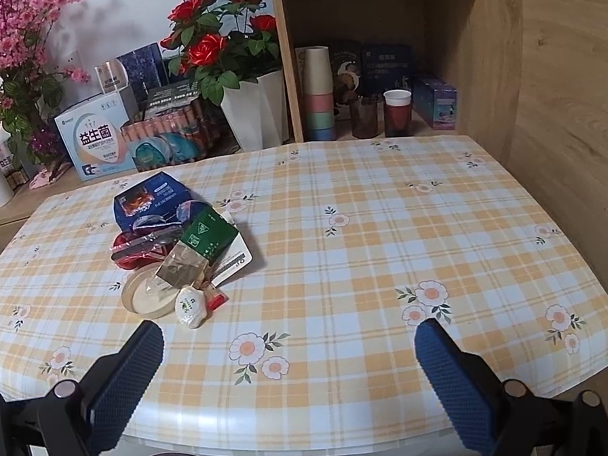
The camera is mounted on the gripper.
Q1. Tell me if the green packet @ (208, 234) would slide into a 3 centimetres opening without touching the sides. (yes/no)
A1. no

